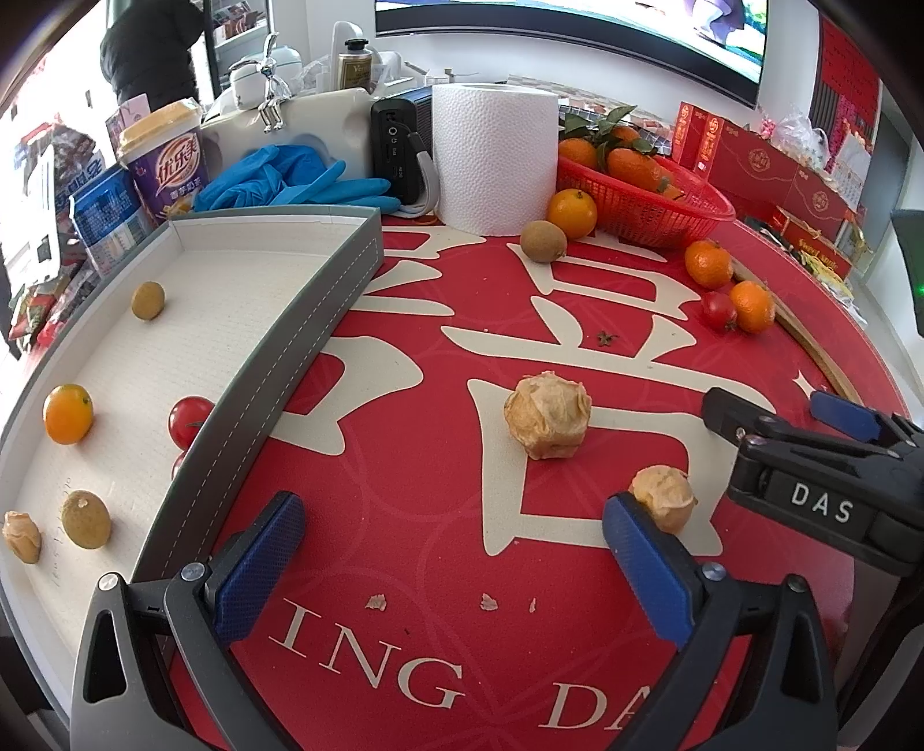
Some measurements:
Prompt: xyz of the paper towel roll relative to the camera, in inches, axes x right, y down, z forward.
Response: [1.0, -5.4, 6.7]

